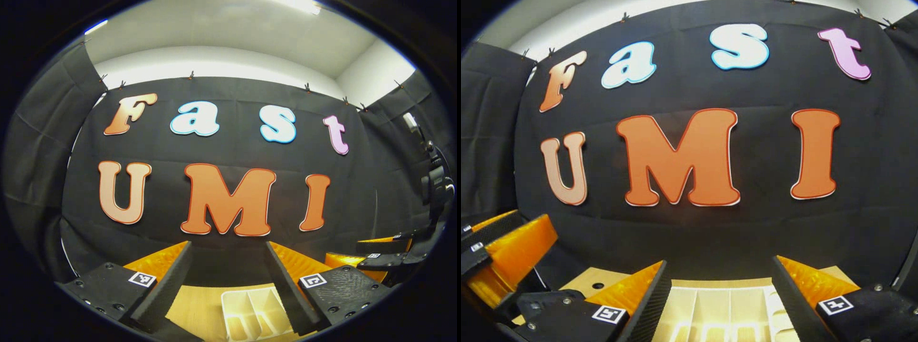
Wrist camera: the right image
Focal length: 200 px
Relative to the camera, the spot at pixel (683, 43) sits at a depth of 54.7 cm.
The range from the camera to the spot at pixel (560, 82) is 66.1 cm.
The distance of the spot at pixel (622, 171) from the spot at pixel (865, 98) is about 86.8 cm.
The distance from the camera to the spot at pixel (609, 86) is 61.0 cm.
The spot at pixel (865, 98) appears at a camera distance of 43.6 cm.
The spot at pixel (638, 191) lies at a distance from the spot at pixel (565, 78) of about 65.7 cm.
The camera's distance to the spot at pixel (622, 171) comes out to 62.0 cm.
Looking through the camera, the spot at pixel (638, 191) is about 61.9 cm away.
